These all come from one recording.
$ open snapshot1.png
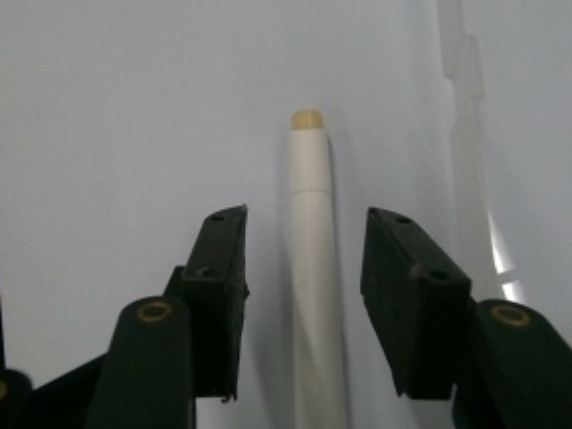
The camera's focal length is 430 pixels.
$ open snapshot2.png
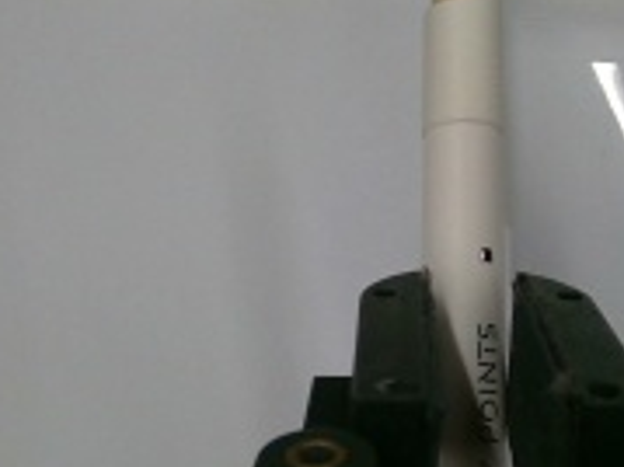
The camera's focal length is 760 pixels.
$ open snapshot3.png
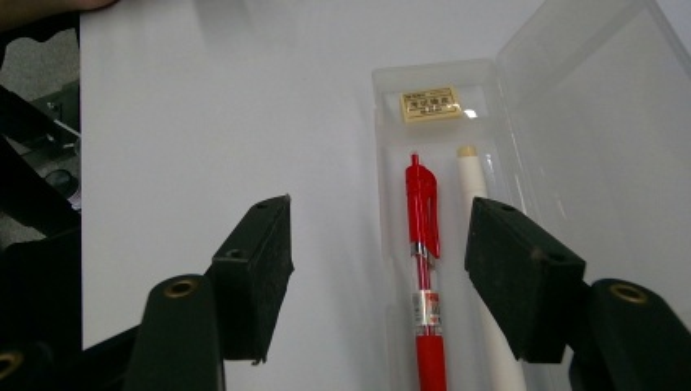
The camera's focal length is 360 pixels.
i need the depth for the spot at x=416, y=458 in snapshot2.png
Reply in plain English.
Looks like 6.9cm.
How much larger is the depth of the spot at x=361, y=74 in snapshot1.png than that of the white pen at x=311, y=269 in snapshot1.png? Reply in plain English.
2.9cm farther.
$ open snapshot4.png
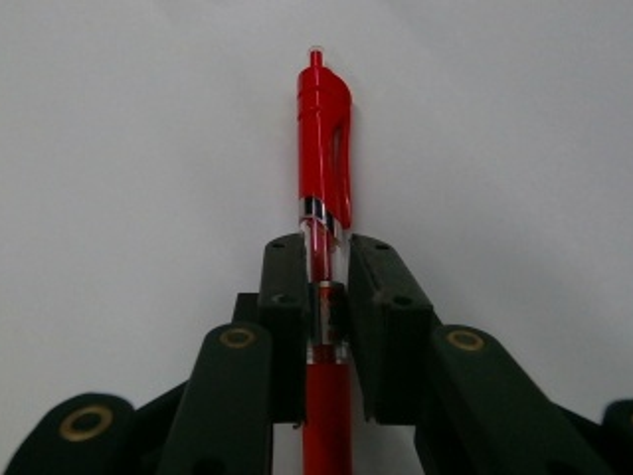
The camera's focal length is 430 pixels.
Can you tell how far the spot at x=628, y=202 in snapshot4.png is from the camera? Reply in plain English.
The camera is 12.8cm from the spot at x=628, y=202 in snapshot4.png.
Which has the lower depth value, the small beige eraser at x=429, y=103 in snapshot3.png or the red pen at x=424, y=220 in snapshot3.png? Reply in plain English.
That would be the red pen.
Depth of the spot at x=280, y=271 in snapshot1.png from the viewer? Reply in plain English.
Roughly 13.0cm.
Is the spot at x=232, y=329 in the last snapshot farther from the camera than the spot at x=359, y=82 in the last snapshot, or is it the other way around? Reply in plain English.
The more distant is the spot at x=359, y=82 in the last snapshot.
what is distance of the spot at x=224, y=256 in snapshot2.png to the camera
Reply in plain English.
It's 19.2cm away.
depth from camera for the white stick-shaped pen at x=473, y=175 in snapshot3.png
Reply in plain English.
That's 18.2cm.
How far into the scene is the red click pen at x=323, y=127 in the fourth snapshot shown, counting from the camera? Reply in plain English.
10.1cm or so.
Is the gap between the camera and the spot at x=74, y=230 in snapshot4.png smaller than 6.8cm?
No
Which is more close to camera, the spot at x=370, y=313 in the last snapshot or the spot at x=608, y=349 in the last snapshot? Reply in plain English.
The spot at x=370, y=313 in the last snapshot is in front.
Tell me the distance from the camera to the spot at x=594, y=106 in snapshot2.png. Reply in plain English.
About 19.9cm.
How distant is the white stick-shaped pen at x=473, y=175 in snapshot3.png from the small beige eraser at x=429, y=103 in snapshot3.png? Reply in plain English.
That's roughly 5.2cm.
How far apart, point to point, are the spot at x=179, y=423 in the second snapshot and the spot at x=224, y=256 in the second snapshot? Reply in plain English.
4.2cm
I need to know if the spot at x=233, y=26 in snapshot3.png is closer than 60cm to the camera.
Yes
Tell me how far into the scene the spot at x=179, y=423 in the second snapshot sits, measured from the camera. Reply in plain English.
17.6cm.
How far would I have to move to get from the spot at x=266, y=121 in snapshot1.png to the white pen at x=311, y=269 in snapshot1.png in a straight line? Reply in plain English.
approx 5.5cm
